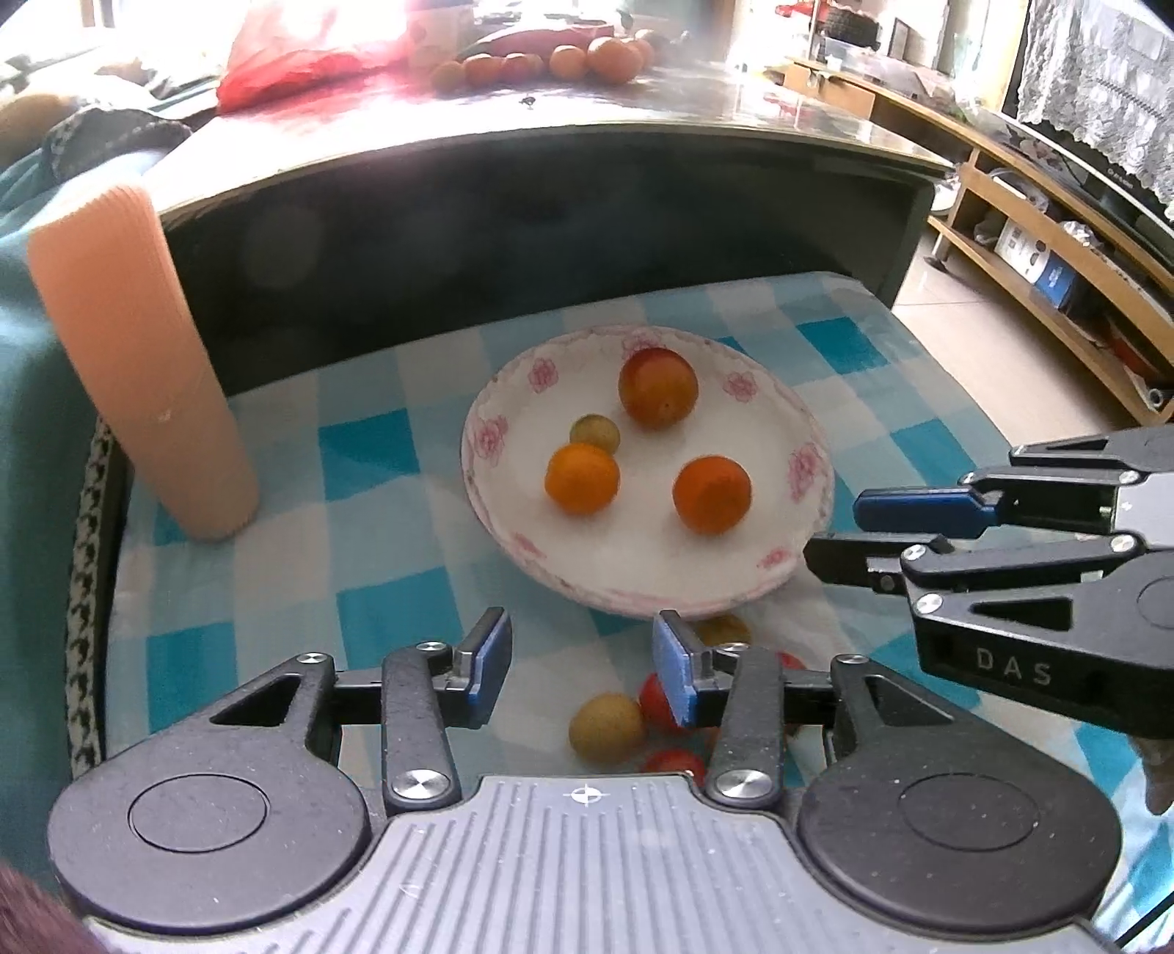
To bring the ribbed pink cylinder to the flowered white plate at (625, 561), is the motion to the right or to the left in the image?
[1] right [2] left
[1]
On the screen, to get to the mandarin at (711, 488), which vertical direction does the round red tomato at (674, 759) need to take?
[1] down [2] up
[2]
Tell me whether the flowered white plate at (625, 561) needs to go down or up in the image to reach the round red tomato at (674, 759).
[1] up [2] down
[2]
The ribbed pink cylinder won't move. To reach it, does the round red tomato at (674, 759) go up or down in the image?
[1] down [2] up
[2]
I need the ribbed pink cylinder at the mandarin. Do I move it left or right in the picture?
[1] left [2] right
[2]
